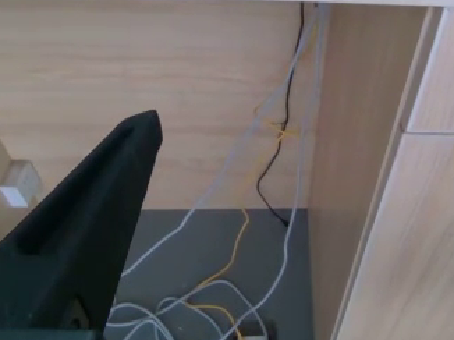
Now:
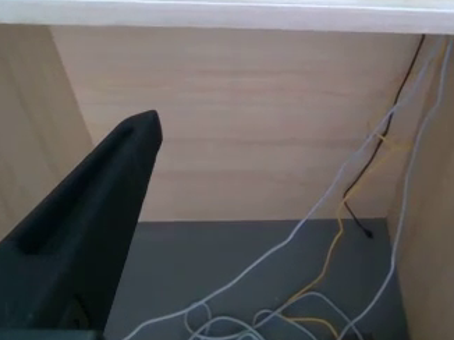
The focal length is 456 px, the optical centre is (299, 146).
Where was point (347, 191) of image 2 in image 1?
[259, 180]
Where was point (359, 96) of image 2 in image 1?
[250, 83]
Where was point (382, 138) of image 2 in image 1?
[282, 126]
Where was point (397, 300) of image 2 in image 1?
[307, 289]
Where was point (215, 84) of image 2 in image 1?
[102, 70]
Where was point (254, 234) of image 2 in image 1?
[169, 222]
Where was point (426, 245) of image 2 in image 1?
[319, 233]
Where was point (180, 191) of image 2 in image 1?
hidden
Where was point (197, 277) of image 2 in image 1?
hidden
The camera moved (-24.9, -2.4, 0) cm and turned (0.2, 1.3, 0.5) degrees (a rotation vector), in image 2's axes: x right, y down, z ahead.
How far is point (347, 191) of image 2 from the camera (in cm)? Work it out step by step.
In image 1: (259, 180)
Lens distortion: small
Corrected for the turn = (259, 180) rotated by (-0.2, -1.3, -0.5) degrees = (249, 182)
Shift in x = 249 − 347 = -98 px
Pixels from centre = 249 − 299 = -50 px
Depth = (focal length × move right − pixels from centre × move ahead) / shift = (456 × (-24.9) − (-50) × 0) / (-98) = (-11354.4 − 0) / (-98) = -11354.4 / (-98) = 115.9 cm
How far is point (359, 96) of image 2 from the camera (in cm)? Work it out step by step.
In image 1: (250, 83)
Lens distortion: small
Corrected for the turn = (250, 83) rotated by (-0.2, -1.3, -0.5) degrees = (239, 85)
Shift in x = 239 − 359 = -120 px
Pixels from centre = 239 − 299 = -60 px
Depth = (focal length × move right − pixels from centre × move ahead) / shift = (456 × (-24.9) − (-60) × 0) / (-120) = (-11354.4 − 0) / (-120) = -11354.4 / (-120) = 94.6 cm
